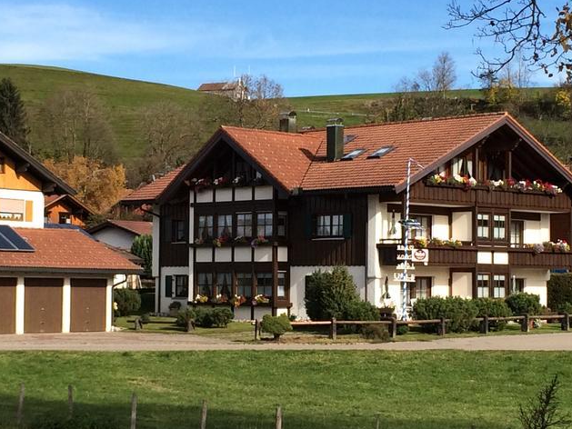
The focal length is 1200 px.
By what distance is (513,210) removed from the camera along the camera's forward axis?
194ft

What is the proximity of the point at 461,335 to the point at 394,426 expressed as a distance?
2299 cm

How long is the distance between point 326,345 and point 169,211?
71.8 feet

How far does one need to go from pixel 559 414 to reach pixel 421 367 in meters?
10.2

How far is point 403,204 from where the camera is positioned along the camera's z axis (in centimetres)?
5447

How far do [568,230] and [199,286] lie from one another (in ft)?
89.5

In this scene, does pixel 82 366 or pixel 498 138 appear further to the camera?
pixel 498 138

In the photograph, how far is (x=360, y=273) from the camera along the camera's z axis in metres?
53.7

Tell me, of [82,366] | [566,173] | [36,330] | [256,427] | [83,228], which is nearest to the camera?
[256,427]

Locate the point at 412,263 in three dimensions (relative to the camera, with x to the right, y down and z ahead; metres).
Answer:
(5.56, 2.14, 52.69)

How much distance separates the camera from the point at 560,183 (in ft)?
201

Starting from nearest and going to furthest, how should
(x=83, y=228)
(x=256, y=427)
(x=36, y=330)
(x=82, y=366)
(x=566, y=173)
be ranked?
(x=256, y=427) < (x=82, y=366) < (x=36, y=330) < (x=566, y=173) < (x=83, y=228)

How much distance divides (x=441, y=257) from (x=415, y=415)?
2755 centimetres

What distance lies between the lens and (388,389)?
32.4m

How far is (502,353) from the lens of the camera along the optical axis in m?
38.6

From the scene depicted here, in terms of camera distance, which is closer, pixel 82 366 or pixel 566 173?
pixel 82 366

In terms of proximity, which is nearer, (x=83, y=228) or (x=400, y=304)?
(x=400, y=304)

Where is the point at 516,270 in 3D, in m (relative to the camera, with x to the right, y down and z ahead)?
(11.41, 2.76, 59.21)

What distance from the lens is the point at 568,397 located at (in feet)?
101

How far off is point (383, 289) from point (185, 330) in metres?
9.02

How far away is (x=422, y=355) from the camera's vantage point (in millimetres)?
38623

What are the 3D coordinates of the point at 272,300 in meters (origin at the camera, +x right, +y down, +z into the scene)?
(-0.64, 4.03, 56.22)

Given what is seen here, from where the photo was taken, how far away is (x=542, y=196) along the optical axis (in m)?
59.7
